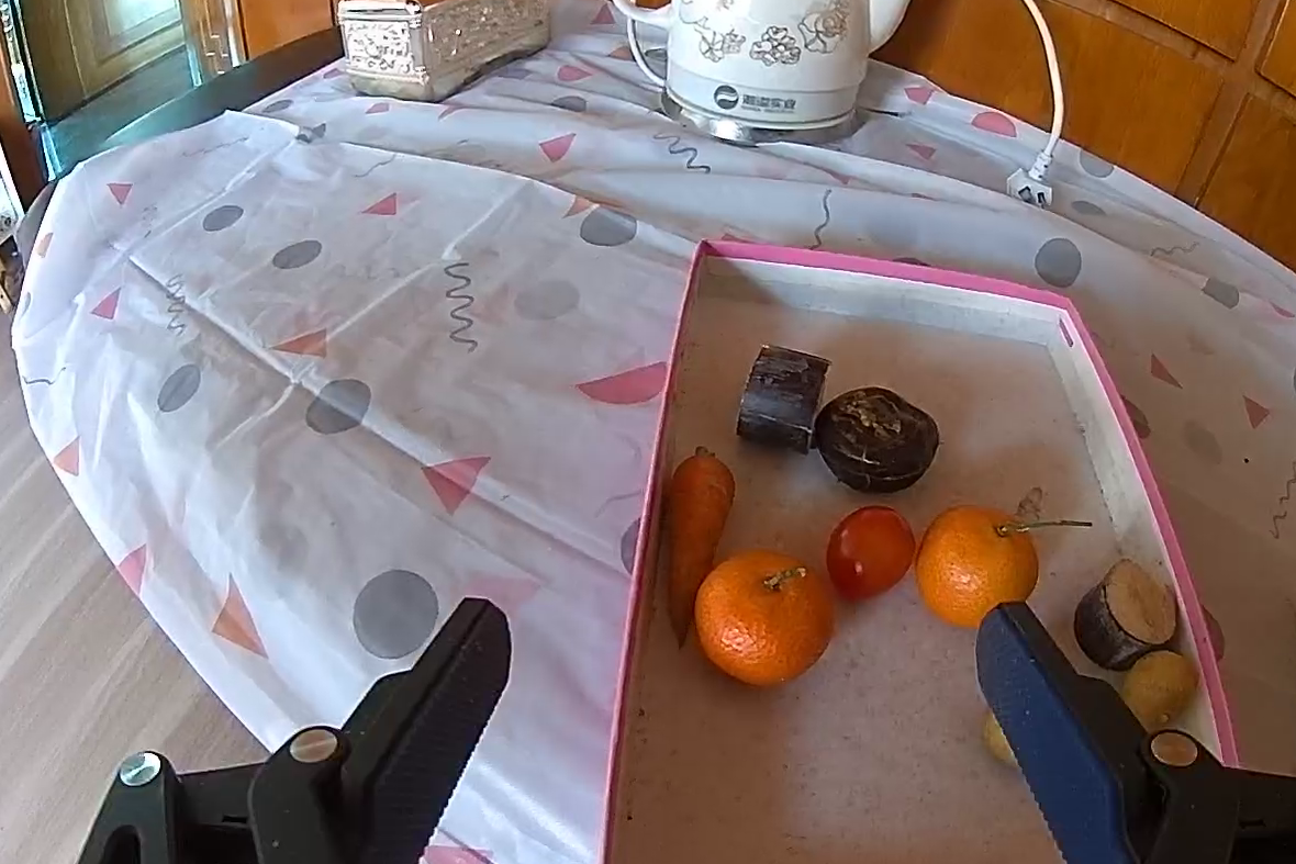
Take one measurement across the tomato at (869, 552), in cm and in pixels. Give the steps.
Real span ≈ 2.7 cm
Endpoints: (847, 516), (892, 588)
Span in pixels = √((892 − 847)² + (588 − 516)²) = 85 px
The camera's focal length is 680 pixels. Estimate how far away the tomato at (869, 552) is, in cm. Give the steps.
Depth = focal length × real span ÷ span in pixels = 680 × 2.7 ÷ 85 = 21.6 cm
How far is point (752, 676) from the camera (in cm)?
17.5
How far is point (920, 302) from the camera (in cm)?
31.5
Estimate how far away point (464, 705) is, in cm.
8.6
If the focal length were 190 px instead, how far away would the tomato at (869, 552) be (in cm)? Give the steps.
Depth = focal length × real span ÷ span in pixels = 190 × 2.7 ÷ 85 = 6.0 cm
